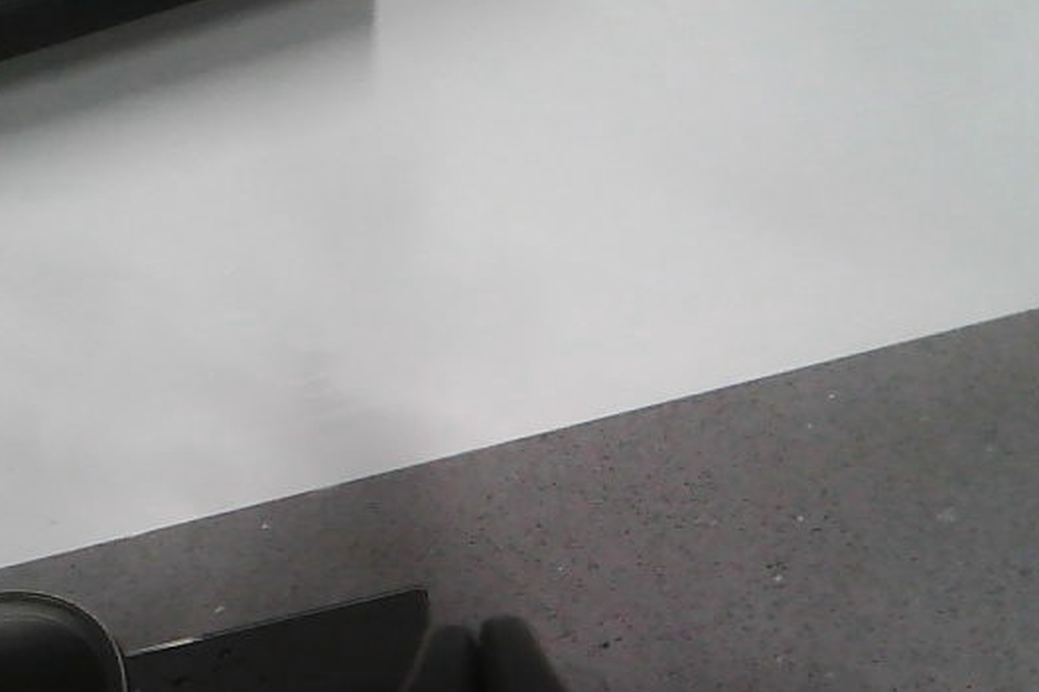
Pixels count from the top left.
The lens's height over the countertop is 39.7 cm.
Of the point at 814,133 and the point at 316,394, the point at 316,394 is lower.
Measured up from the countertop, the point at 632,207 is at 13.8 cm.
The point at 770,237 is 9.7 cm above the countertop.
